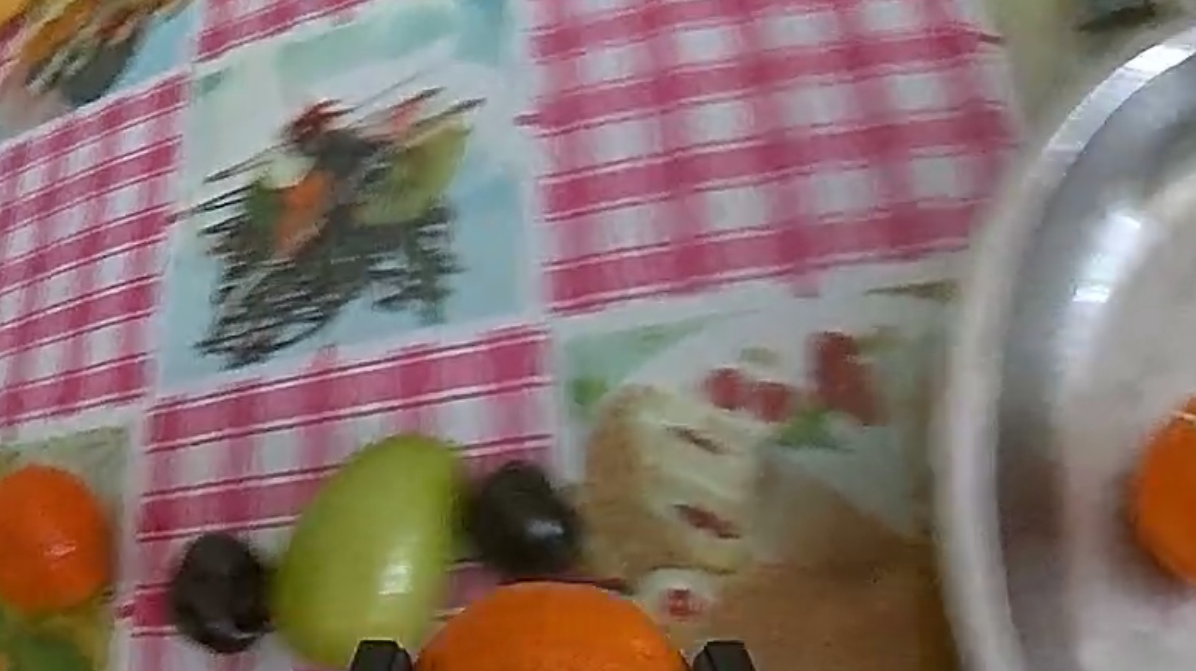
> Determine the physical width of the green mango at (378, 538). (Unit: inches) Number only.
1.3
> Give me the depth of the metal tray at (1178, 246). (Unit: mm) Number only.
185
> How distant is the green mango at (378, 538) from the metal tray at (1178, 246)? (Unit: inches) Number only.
7.7
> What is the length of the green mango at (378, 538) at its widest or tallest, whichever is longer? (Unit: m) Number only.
0.052
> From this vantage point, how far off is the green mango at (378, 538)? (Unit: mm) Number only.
193
